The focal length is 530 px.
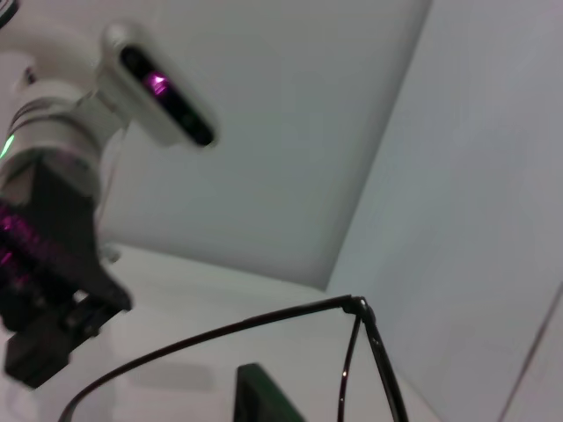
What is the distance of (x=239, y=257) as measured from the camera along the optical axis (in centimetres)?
88.3

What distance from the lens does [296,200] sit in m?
0.879

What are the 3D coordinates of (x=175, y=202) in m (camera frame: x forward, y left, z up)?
(0.808, 0.170, 0.015)

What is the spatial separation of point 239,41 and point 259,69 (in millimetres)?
50

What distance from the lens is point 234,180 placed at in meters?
0.830

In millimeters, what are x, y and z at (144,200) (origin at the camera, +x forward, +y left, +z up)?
(793, 212, 19)

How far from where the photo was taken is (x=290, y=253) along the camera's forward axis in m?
0.912

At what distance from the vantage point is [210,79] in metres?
0.760

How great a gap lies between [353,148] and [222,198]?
23.6cm

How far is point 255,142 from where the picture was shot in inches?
32.30

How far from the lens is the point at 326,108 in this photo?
2.765ft

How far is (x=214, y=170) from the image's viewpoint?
815 mm

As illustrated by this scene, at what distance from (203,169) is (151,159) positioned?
0.255 ft

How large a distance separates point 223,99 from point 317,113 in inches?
6.02

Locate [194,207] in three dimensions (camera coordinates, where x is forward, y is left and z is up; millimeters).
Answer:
(822, 143, 7)

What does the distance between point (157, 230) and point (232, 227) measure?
0.383 ft

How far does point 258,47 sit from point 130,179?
0.267m

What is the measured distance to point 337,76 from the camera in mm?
830
